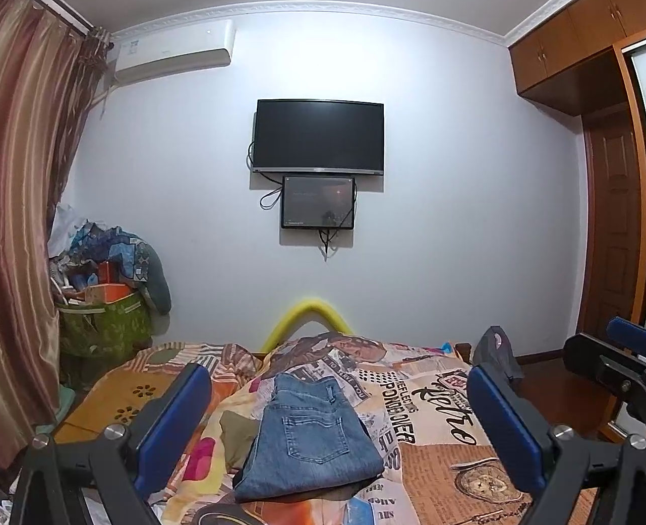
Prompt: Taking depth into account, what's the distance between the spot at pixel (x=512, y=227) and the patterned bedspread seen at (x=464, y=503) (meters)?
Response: approximately 1.93 meters

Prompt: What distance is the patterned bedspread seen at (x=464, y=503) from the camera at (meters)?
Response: approximately 0.33 meters

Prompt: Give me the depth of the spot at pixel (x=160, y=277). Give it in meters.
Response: approximately 1.64 meters

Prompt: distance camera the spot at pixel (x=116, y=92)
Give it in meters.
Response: approximately 1.56 meters

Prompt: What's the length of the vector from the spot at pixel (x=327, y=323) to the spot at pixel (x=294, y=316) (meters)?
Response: approximately 0.20 meters

